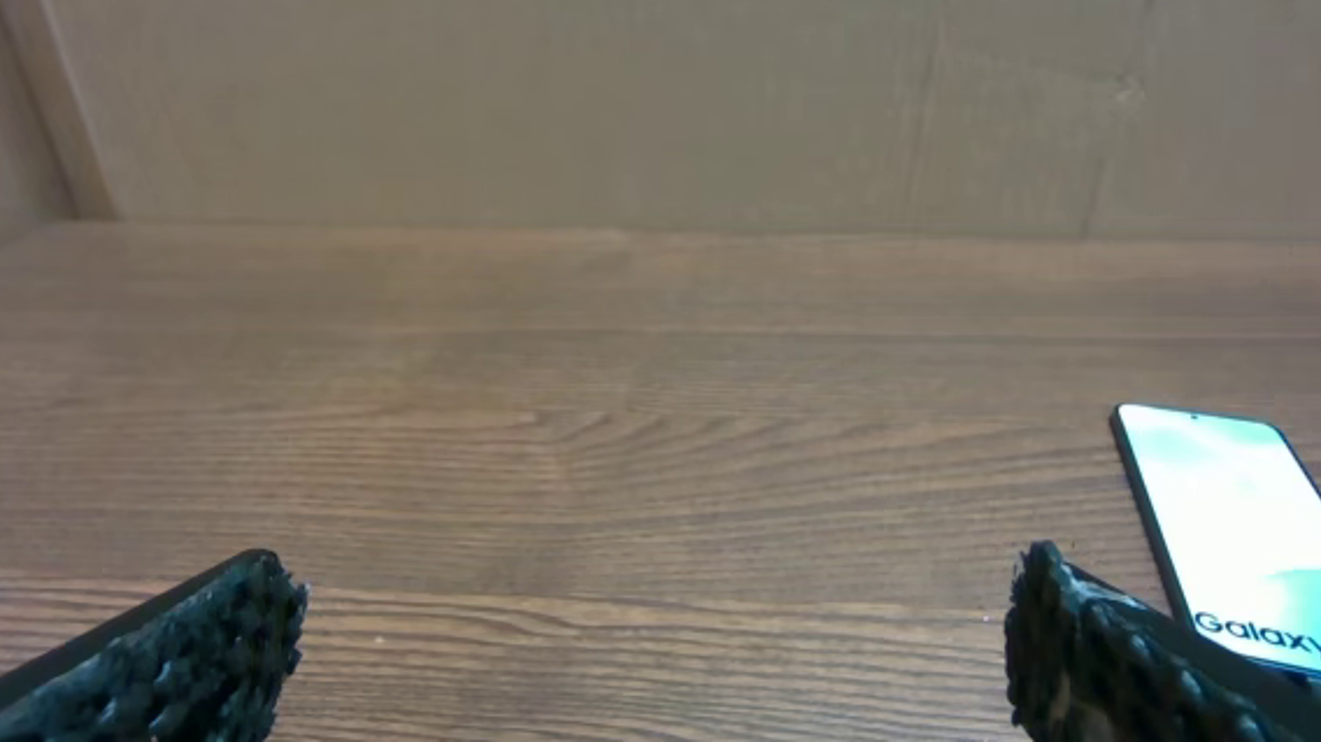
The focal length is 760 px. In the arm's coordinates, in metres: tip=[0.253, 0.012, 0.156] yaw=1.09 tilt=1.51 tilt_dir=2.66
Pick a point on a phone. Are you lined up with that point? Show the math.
Phone: pixel (1277, 594)
Where the gripper would land if lowered vertically: below the picture
Offset right in the picture ≈ 0.240 m
Offset up in the picture ≈ 0.133 m
Picture right, in the arm's axes = (cos(yaw), sin(yaw)) = (cos(1.09), sin(1.09)) = (0.462, 0.887)
Picture up, in the arm's axes = (-sin(yaw), cos(yaw)) = (-0.887, 0.462)
Move = offset right · picture right + offset up · picture up = 0.240 · (0.462, 0.887) + 0.133 · (-0.887, 0.462) = (-0.007, 0.274) m
New position = tip + move = (0.253, 0.012) + (-0.007, 0.274) = (0.246, 0.286) m
Distance to move = √((-0.007)² + 0.274²) = 0.274 m
Lined up (within 0.02 m)? 0.274 ≥ 0.02, so no
